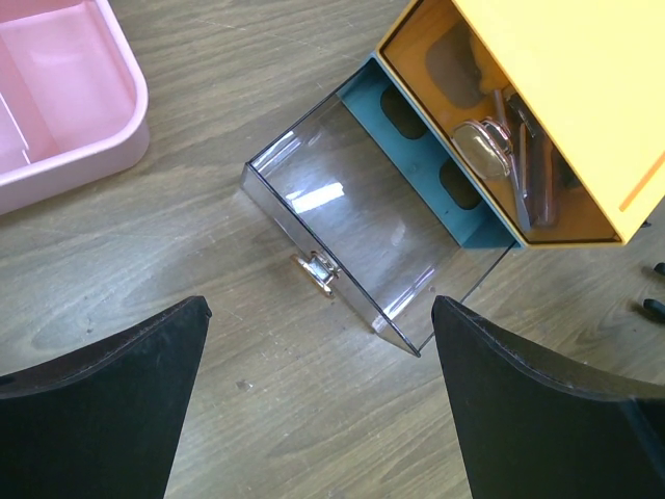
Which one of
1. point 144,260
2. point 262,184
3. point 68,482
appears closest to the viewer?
point 68,482

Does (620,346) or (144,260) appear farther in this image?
(620,346)

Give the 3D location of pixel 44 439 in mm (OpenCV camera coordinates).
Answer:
(-49, 31, 68)

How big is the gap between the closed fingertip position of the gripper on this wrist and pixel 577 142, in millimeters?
154

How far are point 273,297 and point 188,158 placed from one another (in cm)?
11.6

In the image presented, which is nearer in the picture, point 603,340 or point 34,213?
point 34,213

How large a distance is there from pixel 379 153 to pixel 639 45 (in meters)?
0.171

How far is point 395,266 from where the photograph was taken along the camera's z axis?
0.329 meters

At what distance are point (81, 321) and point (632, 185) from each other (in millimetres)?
335

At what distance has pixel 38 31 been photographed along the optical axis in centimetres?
25.6

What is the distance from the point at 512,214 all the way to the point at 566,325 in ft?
0.602

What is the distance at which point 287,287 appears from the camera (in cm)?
30.3

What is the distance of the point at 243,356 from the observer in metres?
0.293

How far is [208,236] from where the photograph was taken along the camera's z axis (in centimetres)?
28.7

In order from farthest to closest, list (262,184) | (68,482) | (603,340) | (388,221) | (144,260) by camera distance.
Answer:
(603,340), (388,221), (144,260), (262,184), (68,482)

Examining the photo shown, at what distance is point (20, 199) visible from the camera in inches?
8.82

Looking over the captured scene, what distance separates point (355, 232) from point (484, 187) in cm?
10.2

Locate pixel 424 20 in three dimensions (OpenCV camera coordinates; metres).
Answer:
(0.049, -0.129, 0.222)

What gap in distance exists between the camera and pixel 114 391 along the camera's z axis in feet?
0.292

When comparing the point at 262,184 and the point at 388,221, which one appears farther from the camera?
the point at 388,221

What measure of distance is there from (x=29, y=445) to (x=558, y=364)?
0.098 metres

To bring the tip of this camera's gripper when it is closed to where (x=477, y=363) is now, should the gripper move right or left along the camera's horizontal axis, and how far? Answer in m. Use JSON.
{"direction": "right", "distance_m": 0.043}

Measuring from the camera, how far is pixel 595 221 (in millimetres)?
223

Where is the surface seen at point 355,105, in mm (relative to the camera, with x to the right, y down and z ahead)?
(16, -115, 315)

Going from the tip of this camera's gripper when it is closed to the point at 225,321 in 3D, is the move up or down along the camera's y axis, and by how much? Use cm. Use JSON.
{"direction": "down", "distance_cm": 2.9}

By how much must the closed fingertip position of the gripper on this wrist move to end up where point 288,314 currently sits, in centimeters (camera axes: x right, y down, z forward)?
(-2.9, 2.6, 15.4)

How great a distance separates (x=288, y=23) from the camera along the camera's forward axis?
30.6 centimetres
